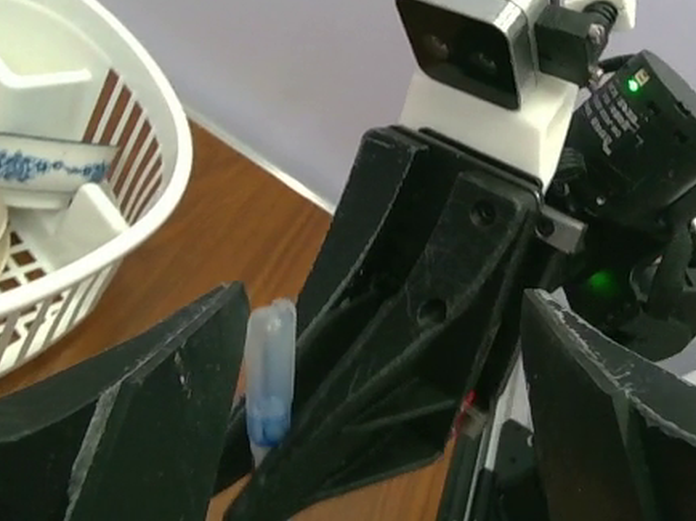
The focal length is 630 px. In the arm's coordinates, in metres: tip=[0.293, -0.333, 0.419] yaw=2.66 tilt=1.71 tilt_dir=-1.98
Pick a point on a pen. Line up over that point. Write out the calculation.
Pen: pixel (271, 323)
Going straight down, the gripper lands at: (305, 399)
Offset right in the picture ~ -0.020 m
Offset up in the picture ~ 0.000 m
Picture right, in the arm's axes = (cos(yaw), sin(yaw)) = (cos(2.66), sin(2.66)) = (-0.886, 0.463)
Picture up, in the arm's axes = (-sin(yaw), cos(yaw)) = (-0.463, -0.886)
Move = offset right * picture right + offset up * picture up = -0.020 * (-0.886, 0.463) + 0.000 * (-0.463, -0.886) = (0.018, -0.009) m
New position = tip + move = (0.293, -0.333) + (0.018, -0.009) = (0.311, -0.342) m
Distance to move = sqrt(0.018**2 + (-0.009)**2) = 0.02012 m
Already lined up (within 0.02 m)? 0.02012 >= 0.02, so no
